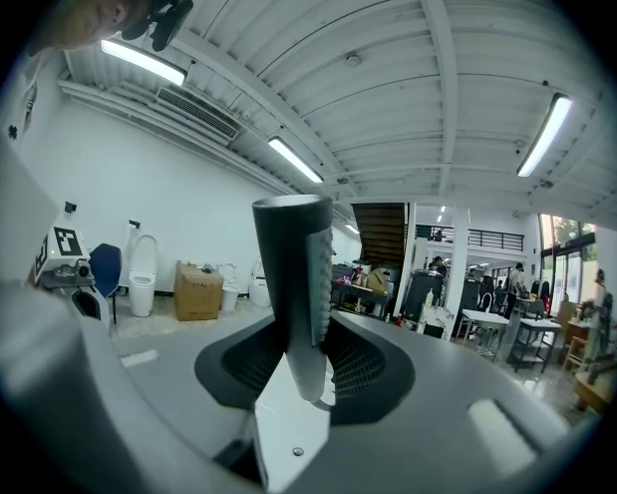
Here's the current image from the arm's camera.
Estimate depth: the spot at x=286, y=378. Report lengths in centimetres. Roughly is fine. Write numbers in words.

Seventy-seven centimetres.

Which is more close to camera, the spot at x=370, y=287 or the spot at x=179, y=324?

The spot at x=179, y=324.

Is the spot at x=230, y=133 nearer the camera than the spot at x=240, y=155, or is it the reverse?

The spot at x=230, y=133.

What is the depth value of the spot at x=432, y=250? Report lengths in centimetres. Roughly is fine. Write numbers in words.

Six hundred forty-seven centimetres.

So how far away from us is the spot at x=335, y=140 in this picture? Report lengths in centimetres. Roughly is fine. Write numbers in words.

One hundred eighty-eight centimetres.

